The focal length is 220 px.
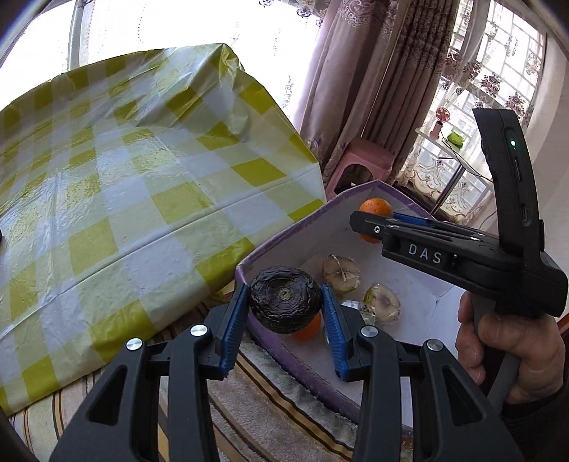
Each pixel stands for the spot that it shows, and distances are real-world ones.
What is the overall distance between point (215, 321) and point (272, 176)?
0.230 meters

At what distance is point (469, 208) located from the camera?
4.398 ft

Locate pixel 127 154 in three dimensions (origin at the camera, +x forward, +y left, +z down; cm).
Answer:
(26.4, 24.3, -11.9)

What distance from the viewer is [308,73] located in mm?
859

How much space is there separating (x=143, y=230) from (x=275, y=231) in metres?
0.133

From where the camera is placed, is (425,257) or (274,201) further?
(274,201)

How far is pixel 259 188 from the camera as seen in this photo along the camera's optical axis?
0.866 feet

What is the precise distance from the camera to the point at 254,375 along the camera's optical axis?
137 millimetres

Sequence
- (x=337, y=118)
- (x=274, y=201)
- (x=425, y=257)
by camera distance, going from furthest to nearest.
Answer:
(x=337, y=118)
(x=274, y=201)
(x=425, y=257)

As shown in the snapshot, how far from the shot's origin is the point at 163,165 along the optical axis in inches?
10.22

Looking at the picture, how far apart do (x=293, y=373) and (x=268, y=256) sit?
0.112m

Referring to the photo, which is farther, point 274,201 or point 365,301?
point 365,301

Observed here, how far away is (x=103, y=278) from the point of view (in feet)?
0.461

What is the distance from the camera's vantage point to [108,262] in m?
0.151

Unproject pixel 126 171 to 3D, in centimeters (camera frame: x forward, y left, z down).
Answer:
(23.7, 21.4, -8.1)

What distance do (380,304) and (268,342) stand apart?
19.1 centimetres

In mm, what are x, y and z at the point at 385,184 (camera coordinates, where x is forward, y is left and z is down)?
(344, -171, -79)

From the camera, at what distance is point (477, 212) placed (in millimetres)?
1230

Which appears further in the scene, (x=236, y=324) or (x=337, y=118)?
(x=337, y=118)

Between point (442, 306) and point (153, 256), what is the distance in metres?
0.440

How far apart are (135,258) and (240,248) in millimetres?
99

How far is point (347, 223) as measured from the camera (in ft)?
1.295

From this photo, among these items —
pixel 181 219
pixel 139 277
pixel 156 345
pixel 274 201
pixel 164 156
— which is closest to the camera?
pixel 156 345
